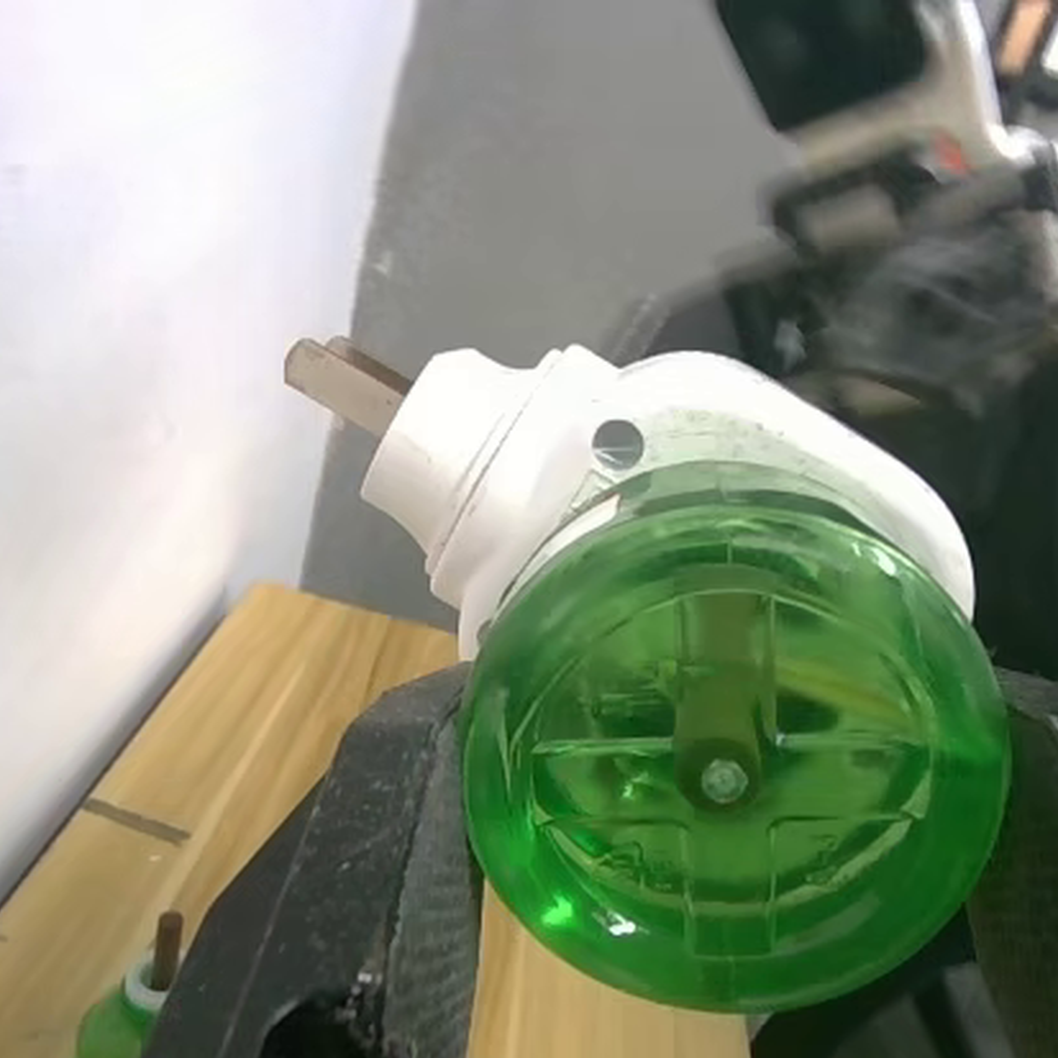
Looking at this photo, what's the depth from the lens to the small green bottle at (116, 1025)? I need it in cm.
29.4 cm

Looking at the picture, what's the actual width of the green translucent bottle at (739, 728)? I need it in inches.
1.7 in

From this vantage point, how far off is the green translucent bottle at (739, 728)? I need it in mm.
82 mm

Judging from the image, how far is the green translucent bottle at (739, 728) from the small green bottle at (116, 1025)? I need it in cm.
28.7 cm

